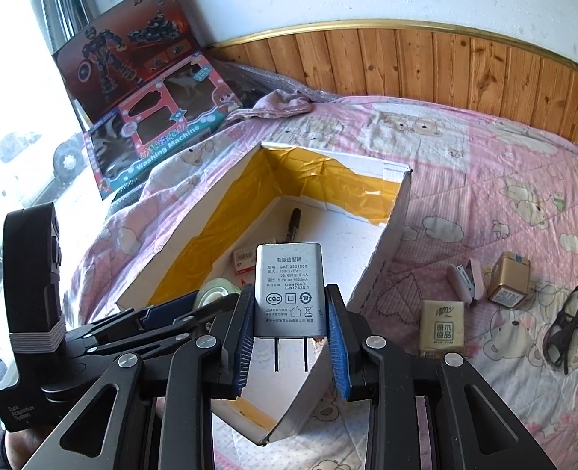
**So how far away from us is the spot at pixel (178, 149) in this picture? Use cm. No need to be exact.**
63 cm

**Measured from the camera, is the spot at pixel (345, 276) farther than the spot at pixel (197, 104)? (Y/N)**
N

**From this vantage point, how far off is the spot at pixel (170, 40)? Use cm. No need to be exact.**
62 cm

